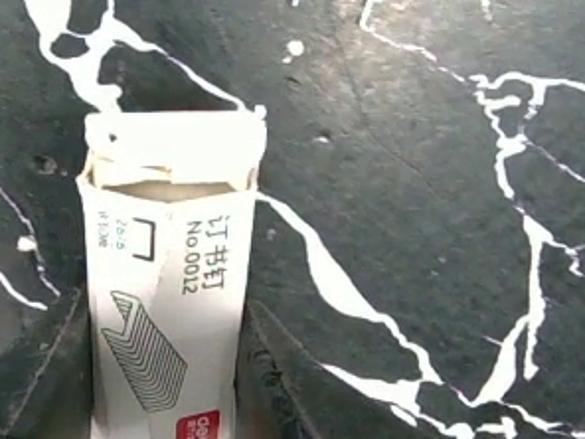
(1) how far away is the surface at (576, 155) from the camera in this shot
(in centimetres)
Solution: 15.4 cm.
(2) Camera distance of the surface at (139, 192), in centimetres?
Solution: 11.7 cm.
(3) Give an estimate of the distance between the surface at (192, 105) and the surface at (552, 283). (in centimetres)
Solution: 8.1 cm.
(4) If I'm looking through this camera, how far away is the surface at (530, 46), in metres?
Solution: 0.145 m.
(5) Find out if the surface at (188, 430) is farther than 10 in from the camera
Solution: No.
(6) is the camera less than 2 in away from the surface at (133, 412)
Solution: No.
